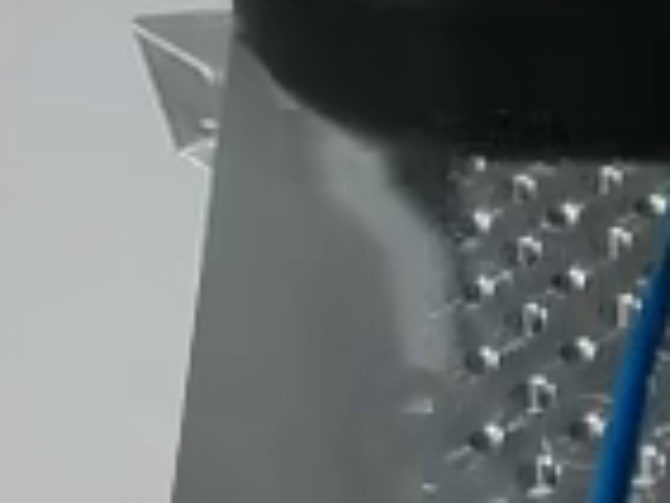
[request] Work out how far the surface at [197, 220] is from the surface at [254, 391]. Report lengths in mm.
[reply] 71 mm
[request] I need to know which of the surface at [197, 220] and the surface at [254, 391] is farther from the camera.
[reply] The surface at [197, 220]
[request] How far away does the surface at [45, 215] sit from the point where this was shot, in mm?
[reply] 373 mm
